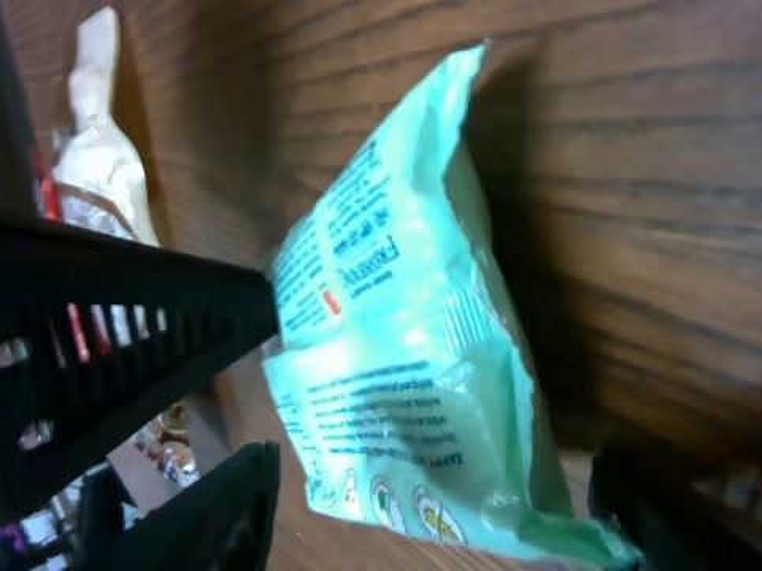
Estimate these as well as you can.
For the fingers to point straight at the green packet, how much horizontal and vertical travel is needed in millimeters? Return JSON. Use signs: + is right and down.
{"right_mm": -4, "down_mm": -11}
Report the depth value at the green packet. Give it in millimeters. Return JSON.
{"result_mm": 95}
